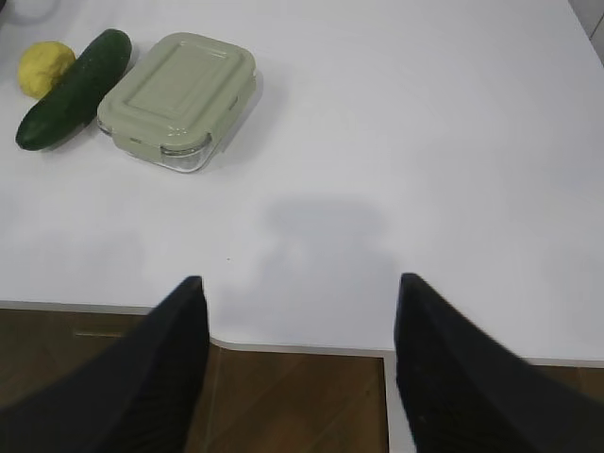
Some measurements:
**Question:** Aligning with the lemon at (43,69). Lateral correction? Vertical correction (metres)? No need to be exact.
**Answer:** Jog 0.24 m left and 0.01 m up.

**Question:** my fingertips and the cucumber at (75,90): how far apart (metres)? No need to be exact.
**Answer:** The cucumber at (75,90) is 0.40 m away.

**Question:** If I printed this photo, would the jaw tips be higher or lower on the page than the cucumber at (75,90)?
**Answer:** The jaw tips are lower in the photo.

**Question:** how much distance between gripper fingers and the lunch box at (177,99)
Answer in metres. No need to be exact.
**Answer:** 0.32 m from the fingertips.

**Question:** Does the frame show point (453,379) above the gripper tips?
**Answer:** No.

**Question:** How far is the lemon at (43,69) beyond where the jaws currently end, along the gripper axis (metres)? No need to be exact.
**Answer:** 0.37 m from the fingertips.

